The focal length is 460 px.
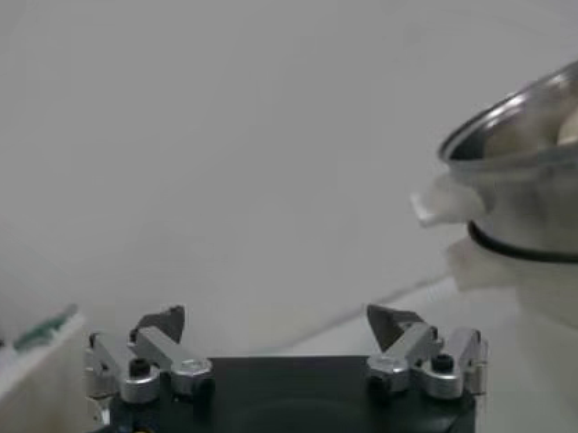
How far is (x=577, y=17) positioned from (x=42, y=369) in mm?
972

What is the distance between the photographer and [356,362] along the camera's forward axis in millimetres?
177

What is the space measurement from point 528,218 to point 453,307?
32.0 cm

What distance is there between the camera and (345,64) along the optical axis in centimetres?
63.1

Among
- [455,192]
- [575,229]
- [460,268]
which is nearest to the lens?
[575,229]

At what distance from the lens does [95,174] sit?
2.260 feet

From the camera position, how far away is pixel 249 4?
24.48 inches

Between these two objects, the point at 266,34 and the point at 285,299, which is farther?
the point at 285,299

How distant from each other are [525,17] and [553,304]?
435 mm

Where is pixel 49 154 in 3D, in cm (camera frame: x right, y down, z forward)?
(-37.8, -9.7, 68.7)

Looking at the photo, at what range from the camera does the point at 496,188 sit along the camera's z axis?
0.313 m

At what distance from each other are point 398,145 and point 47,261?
1.913 ft

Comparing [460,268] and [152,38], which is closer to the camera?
[460,268]

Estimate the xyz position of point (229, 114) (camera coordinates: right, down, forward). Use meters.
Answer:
(-0.087, -0.148, 0.656)

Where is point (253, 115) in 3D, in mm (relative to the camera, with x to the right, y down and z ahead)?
(-52, -145, 655)

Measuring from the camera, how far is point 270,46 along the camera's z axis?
2.074ft

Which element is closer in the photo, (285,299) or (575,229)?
(575,229)

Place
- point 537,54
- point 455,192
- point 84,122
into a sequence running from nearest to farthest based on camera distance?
1. point 455,192
2. point 537,54
3. point 84,122

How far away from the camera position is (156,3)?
0.629 m

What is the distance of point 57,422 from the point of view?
2.596 feet

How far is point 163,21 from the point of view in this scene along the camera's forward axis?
63.4cm

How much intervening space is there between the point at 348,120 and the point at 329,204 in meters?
0.124

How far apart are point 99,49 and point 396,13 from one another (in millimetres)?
425
